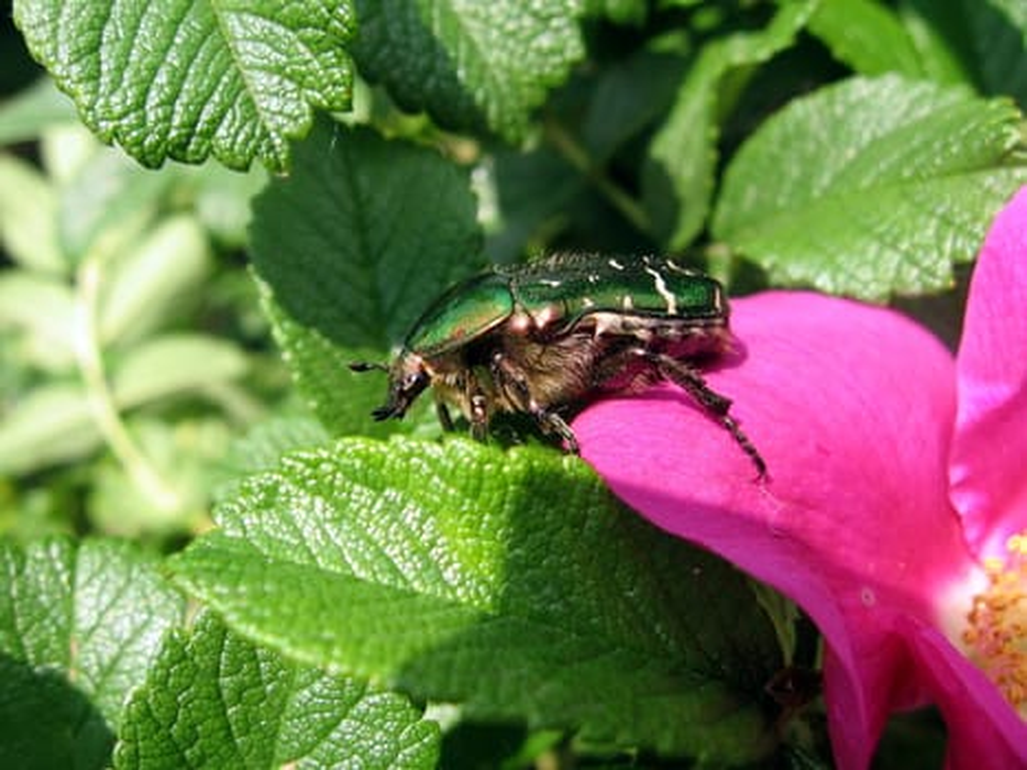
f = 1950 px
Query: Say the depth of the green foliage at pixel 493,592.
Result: 8.3 centimeters
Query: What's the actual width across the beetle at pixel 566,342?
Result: 1.0 centimeters
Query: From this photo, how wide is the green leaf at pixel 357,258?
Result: 1.5 centimeters
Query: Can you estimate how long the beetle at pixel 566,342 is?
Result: 1.8 centimeters
